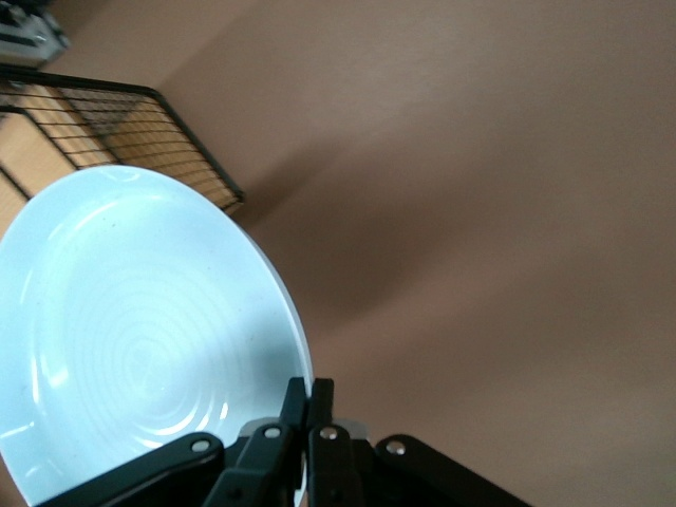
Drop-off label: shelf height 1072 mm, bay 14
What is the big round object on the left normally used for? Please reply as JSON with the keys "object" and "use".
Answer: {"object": "plate", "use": "serving and eating food"}
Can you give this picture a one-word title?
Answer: Plate
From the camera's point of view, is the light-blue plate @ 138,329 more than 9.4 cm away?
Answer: yep
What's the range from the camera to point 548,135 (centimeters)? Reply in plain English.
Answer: Maybe 41.3 cm.
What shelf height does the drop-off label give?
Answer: 1072 mm
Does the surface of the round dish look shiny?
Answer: Yes, it has bright reflections on it.
